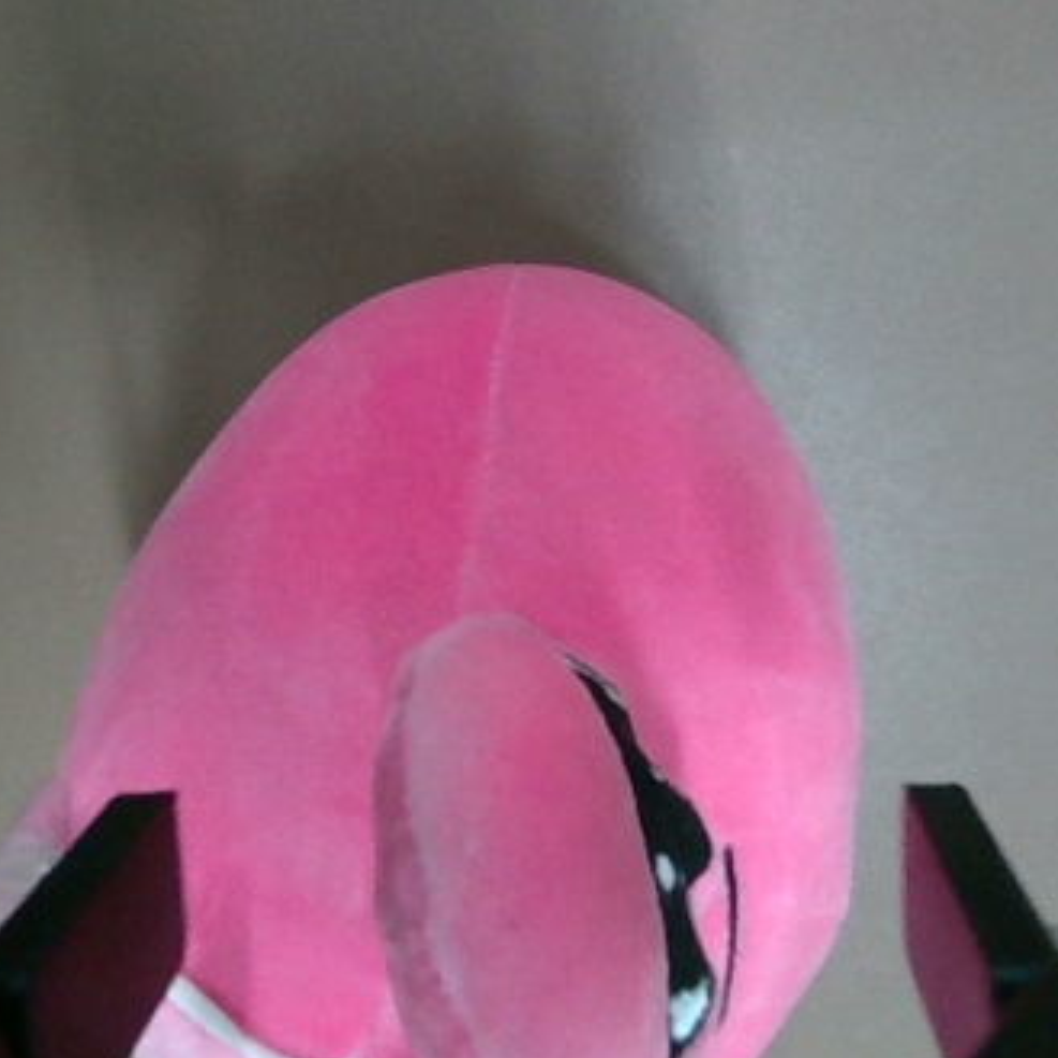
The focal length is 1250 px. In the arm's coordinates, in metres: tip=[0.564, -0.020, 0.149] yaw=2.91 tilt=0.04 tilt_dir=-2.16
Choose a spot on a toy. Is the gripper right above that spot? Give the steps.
Toy: pixel (458, 583)
Going straight down, the gripper lands at: (542, 811)
Error right in the image ≈ -0.013 m
Error up in the image ≈ 0.026 m
Image right, in the arm's axes = (cos(yaw), sin(yaw)) = (cos(2.91), sin(2.91)) = (-0.973, 0.230)
Image up, in the arm's axes = (-sin(yaw), cos(yaw)) = (-0.230, -0.973)
Move = error right × image right + error up × image up = -0.013 × (-0.973, 0.230) + 0.026 × (-0.230, -0.973) = (0.007, -0.028) m
Target = tip + move = (0.564, -0.020) + (0.007, -0.028) = (0.571, -0.048) m
Length of the move = √(0.007² + (-0.028)²) = 0.029 m
Lined up (within 0.02 m)? 0.029 ≥ 0.02, so no
